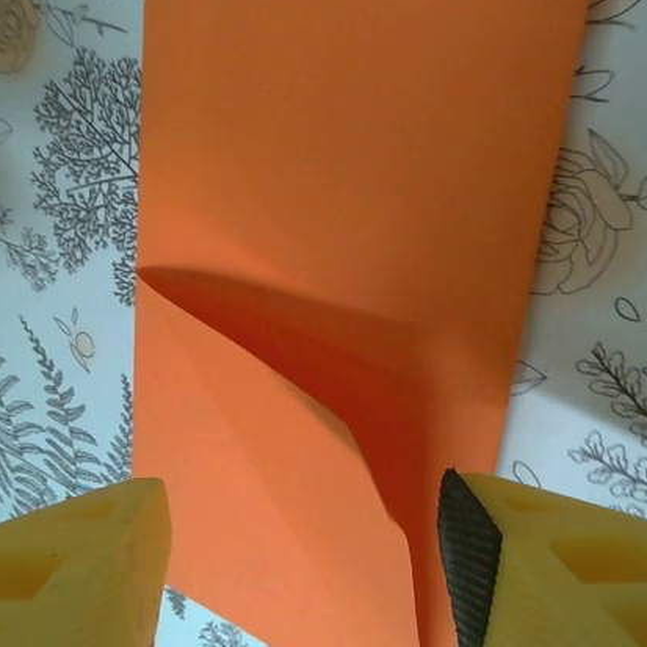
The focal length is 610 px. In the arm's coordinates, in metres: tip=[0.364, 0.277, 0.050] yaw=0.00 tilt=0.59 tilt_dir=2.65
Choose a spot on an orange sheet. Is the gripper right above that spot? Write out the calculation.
Orange sheet: pixel (361, 58)
Going straight down, the gripper lands at: (397, 417)
Gap right in the picture ~ -0.008 m
Gap up in the picture ~ 0.070 m
Picture right, in the arm's axes = (cos(yaw), sin(yaw)) = (cos(0.00), sin(0.00)) = (1.000, 0.000)
Picture up, in the arm's axes = (-sin(yaw), cos(yaw)) = (0.000, 1.000)
Move = gap right * picture right + gap up * picture up = -0.008 * (1.000, 0.000) + 0.070 * (0.000, 1.000) = (-0.008, 0.070) m
New position = tip + move = (0.364, 0.277) + (-0.008, 0.070) = (0.356, 0.347) m
Length of the move = sqrt((-0.008)**2 + 0.070**2) = 0.070 m
Lined up (within 0.02 m)? 0.070 >= 0.02, so no
